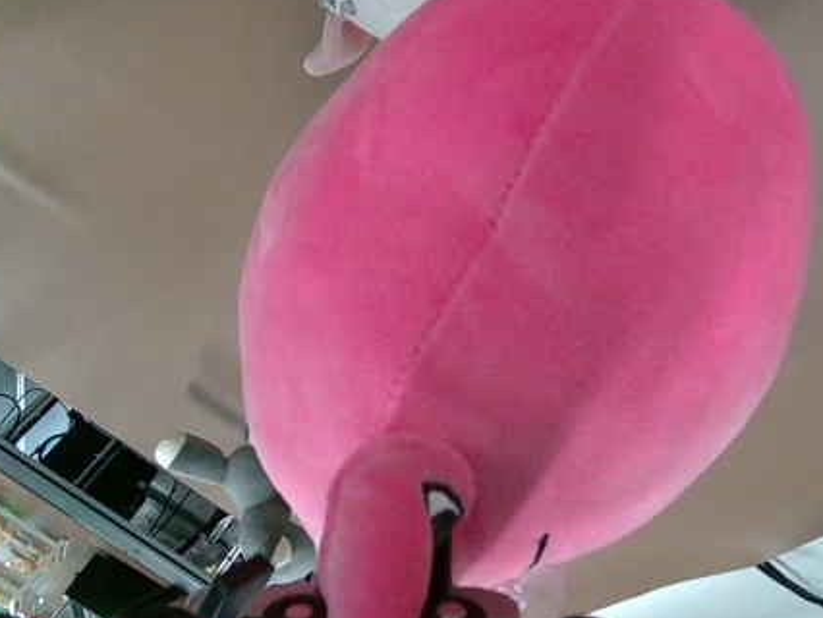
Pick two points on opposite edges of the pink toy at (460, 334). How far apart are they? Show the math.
Physical span ≈ 14.7 cm
Edge pixels: (287, 496), (769, 47)
Span in pixels = √((769 − 287)² + (496 − 47)²) = 659 px
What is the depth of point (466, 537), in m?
0.135
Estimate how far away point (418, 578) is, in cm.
11.1
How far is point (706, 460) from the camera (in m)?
0.169
